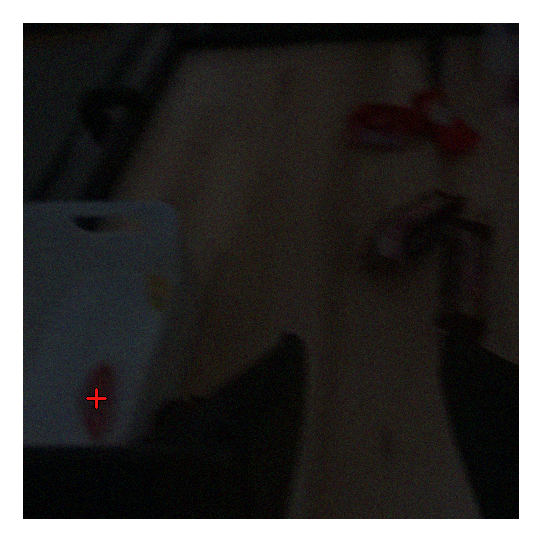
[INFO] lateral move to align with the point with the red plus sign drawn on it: Left 6.9in
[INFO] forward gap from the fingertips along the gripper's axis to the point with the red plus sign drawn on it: 6.4in
